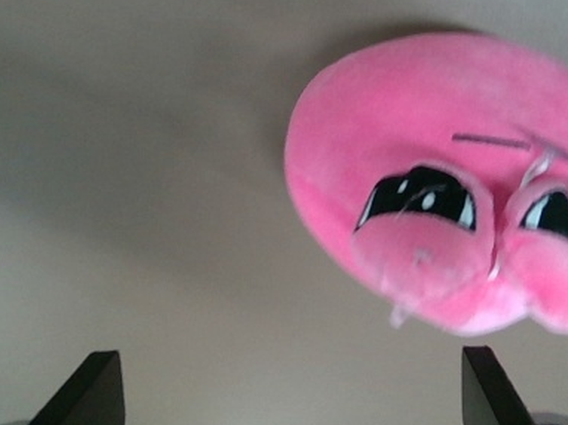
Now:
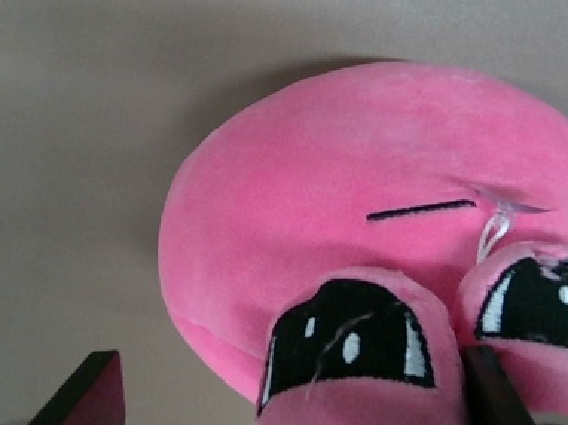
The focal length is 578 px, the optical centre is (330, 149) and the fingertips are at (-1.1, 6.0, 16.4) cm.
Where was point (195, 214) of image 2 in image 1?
[328, 106]
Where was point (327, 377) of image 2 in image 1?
[411, 210]
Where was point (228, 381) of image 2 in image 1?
[317, 228]
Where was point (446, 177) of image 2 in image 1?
[515, 125]
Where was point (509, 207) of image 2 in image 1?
[551, 155]
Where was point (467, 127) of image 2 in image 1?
[540, 97]
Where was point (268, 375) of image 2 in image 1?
[367, 207]
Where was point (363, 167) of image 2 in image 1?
[459, 103]
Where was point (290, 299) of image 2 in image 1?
[389, 172]
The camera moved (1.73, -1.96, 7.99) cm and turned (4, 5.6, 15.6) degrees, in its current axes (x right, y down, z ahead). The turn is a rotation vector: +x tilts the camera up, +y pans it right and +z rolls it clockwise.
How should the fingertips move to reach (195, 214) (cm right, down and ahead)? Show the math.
Same point in image 1: (328, 106)
Lens distortion: small
Corrected for the turn = (328, 106) rotated by (-4, -5.6, -15.6) degrees = (266, 156)
Shift in x = 266 - 195 = 71 px
Pixels from centre = 266 - 330 = -64 px
Depth = (focal length * move right - pixels from centre * move ahead) / shift = (578 * 1.73 - (-64) * 7.99) / 71 = (999.94 - (-511.36)) / 71 = 1511.3 / 71 = 21.3 cm
Right of the camera = (x - centre x) * depth / focal length = (195 - 330) * 21.3 / 578 = -5.0 cm
Down from the camera = (y - centre y) * depth / focal length = (214 - 149) * 21.3 / 578 = 2.4 cm
Offset = (right, down, depth) - fingertips = (-5.0, 2.4, 21.3) - (-1.1, 6.0, 16.4) = (-3.9, -3.6, 4.9) cm
Between the fingers? no
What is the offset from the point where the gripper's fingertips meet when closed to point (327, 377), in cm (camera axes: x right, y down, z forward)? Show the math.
Same point in image 1: (411, 210)
Lens distortion: small
Corrected for the turn = (411, 210) rotated by (-4, -5.6, -15.6) degrees = (374, 233)
Shift in y = 233 - 377 = -144 px
Pixels from centre = 233 - 149 = 84 px
Depth = (focal length * move down - pixels from centre * move ahead) / shift = (578 * (-1.96) - 84 * 7.99) / (-144) = (-1132.88 - 671.16) / (-144) = -1804.04 / (-144) = 12.5 cm
Right of the camera = (x - centre x) * depth / focal length = (327 - 330) * 12.5 / 578 = -0.1 cm
Down from the camera = (y - centre y) * depth / focal length = (377 - 149) * 12.5 / 578 = 4.9 cm
Offset = (right, down, depth) - fingertips = (-0.1, 4.9, 12.5) - (-1.1, 6.0, 16.4) = (1.0, -1.1, -3.9) cm
Between the fingers? maybe
